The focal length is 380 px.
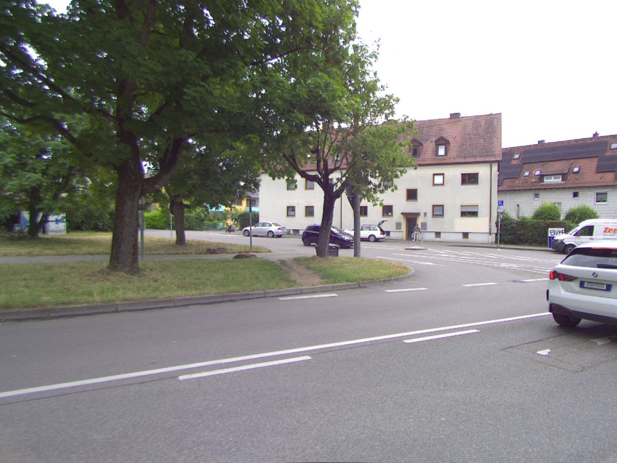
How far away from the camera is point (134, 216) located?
9806mm

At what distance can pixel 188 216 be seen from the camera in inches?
1979

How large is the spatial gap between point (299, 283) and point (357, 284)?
1.70 metres

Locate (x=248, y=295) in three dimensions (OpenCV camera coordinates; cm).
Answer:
(-132, 136, 853)

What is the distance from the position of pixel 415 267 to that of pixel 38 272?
11844mm

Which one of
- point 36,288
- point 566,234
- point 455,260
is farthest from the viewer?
point 566,234

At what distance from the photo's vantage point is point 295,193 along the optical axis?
40777mm

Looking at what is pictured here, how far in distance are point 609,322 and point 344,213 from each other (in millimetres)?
33720

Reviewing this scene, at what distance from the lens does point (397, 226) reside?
36.1 meters

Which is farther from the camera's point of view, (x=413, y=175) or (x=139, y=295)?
(x=413, y=175)

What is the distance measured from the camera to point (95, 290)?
7.80 meters

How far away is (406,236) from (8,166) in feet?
95.9

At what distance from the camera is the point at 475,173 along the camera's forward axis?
36796 mm

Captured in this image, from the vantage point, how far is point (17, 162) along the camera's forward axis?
2209 centimetres

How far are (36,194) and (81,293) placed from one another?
57.1 feet

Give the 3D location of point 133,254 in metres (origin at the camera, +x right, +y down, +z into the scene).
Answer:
(-4.28, 0.55, 9.63)

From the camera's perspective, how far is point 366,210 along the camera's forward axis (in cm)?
3737

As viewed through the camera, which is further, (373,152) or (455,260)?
(455,260)

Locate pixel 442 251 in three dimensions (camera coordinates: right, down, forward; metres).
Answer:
(8.06, 1.15, 22.23)

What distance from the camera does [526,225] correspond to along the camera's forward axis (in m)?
31.2

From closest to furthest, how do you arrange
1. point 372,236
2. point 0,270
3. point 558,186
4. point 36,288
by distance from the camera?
point 36,288 < point 0,270 < point 372,236 < point 558,186

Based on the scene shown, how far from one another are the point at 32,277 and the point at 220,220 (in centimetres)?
5928
